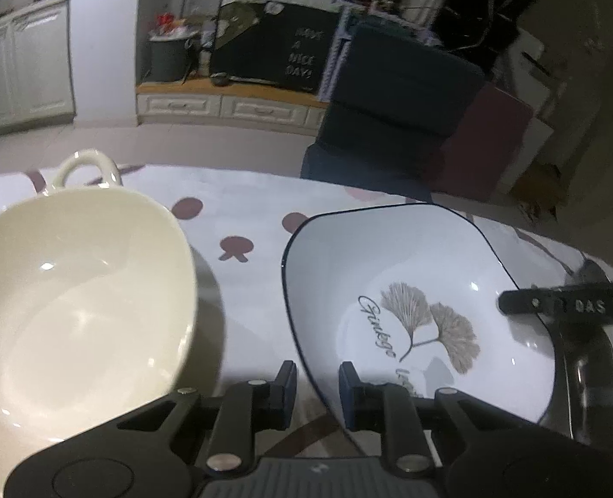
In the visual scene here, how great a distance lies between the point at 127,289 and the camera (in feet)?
0.622

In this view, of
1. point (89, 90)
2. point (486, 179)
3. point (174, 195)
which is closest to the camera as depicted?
point (174, 195)

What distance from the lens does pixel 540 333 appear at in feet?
0.612

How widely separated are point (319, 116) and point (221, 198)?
1.688m

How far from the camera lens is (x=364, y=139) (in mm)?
938

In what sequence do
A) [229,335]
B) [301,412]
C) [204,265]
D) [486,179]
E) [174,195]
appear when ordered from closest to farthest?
[301,412] < [229,335] < [204,265] < [174,195] < [486,179]

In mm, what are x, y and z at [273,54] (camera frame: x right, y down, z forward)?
(-184, -1080, 1528)

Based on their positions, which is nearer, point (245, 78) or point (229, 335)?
point (229, 335)

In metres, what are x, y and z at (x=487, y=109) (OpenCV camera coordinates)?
(0.981, -0.811, 1.463)

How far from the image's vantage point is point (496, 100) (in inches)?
56.02

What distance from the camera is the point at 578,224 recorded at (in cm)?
206.5

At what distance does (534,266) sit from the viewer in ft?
1.044

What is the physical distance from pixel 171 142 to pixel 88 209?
5.374 feet

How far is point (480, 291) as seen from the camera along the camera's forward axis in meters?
0.221

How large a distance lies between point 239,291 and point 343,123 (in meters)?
0.820

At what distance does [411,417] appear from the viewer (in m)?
0.072

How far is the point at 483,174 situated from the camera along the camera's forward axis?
1.841 meters

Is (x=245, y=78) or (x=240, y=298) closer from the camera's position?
(x=240, y=298)

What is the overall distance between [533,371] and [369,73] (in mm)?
823

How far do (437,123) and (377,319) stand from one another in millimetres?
861

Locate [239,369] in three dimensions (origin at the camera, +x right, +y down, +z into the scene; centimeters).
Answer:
(-4.0, 6.9, 17.5)

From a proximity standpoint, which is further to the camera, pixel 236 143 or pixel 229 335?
pixel 236 143

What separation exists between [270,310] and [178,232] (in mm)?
82
